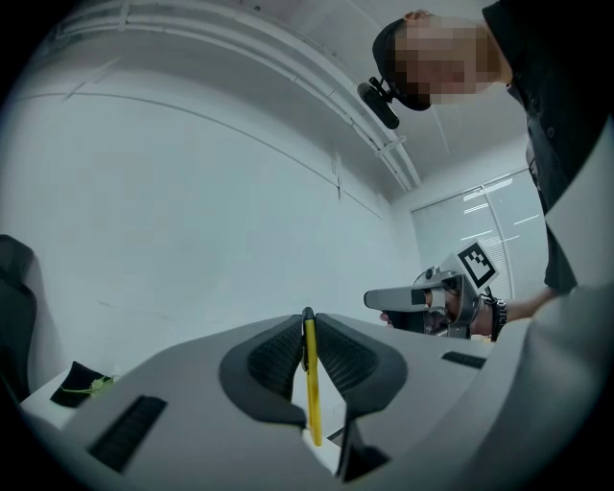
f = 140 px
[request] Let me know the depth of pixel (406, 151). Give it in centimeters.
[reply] 176.1 cm
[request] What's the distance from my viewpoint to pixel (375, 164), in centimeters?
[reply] 202.6 cm
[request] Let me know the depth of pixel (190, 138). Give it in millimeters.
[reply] 552 mm
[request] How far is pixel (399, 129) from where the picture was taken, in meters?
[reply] 1.711 m
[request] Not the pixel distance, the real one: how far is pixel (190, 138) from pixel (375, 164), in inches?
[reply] 93.6 in
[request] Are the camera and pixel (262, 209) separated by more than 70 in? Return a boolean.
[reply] false
